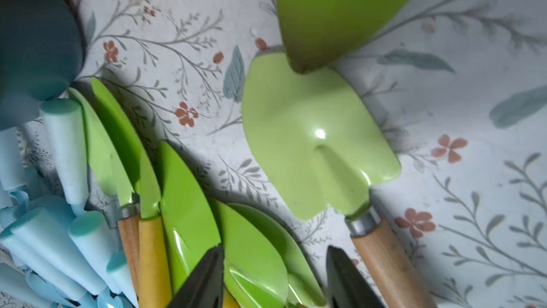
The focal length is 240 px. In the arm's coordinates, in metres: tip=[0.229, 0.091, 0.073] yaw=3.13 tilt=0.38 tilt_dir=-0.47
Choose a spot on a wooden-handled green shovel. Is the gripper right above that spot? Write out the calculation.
Wooden-handled green shovel: pixel (315, 144)
Going straight down, the gripper lands at: (312, 183)
Offset right in the picture: about 0.001 m
Offset up in the picture: about 0.023 m
Picture right, in the arm's axes = (cos(yaw), sin(yaw)) = (cos(3.13), sin(3.13)) = (-1.000, 0.012)
Picture up, in the arm's axes = (-sin(yaw), cos(yaw)) = (-0.012, -1.000)
Move = offset right * picture right + offset up * picture up = 0.001 * (-1.000, 0.012) + 0.023 * (-0.012, -1.000) = (-0.001, -0.023) m
New position = tip + move = (0.229, 0.091) + (-0.001, -0.023) = (0.228, 0.068) m
Distance to move = sqrt((-0.001)^2 + (-0.023)^2) = 0.023 m
Lined up (within 0.02 m)? 0.023 >= 0.02, so no
